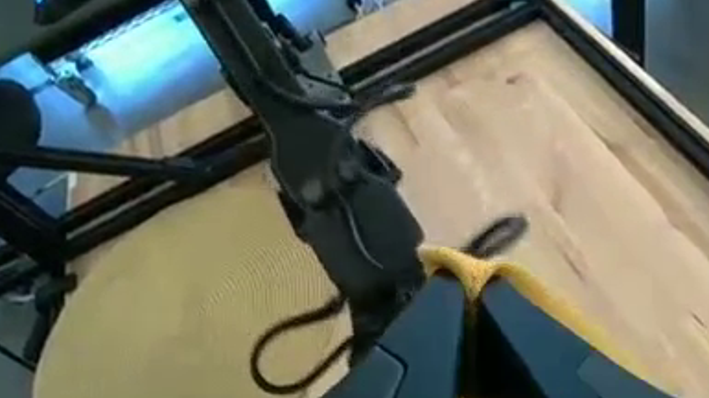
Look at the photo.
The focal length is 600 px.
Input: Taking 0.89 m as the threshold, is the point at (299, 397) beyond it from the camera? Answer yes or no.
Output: No
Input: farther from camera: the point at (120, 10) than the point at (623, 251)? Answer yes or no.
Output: Yes
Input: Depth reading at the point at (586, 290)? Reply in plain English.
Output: Looks like 0.549 m.
